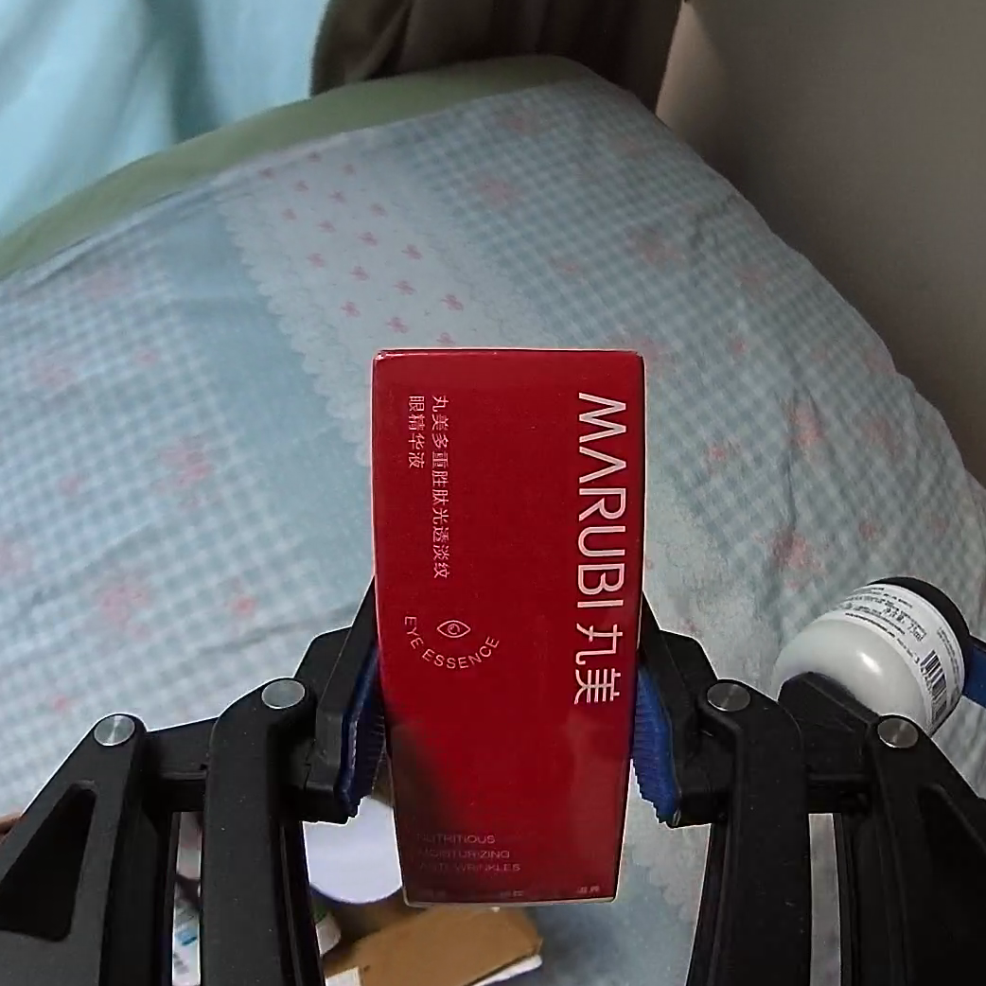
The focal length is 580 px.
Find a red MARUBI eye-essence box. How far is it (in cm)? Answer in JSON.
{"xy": [504, 460], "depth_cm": 8.5}
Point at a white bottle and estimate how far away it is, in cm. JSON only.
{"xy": [893, 643], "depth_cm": 12.9}
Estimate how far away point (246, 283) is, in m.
0.431
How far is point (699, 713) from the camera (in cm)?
7.7
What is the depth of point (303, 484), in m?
0.377
